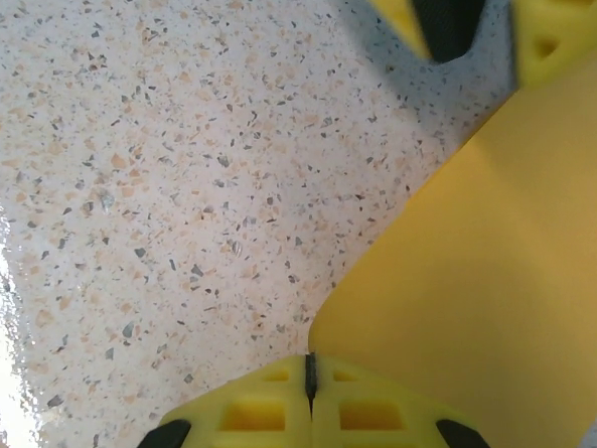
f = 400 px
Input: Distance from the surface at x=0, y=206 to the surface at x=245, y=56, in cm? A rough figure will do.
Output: about 9cm
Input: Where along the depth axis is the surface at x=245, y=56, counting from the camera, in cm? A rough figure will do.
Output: about 15cm
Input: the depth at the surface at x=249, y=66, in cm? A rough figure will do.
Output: about 15cm
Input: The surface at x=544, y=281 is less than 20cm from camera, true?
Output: yes
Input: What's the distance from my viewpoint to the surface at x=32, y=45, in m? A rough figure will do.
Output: about 0.13m
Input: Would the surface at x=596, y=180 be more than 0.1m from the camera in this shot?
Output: yes
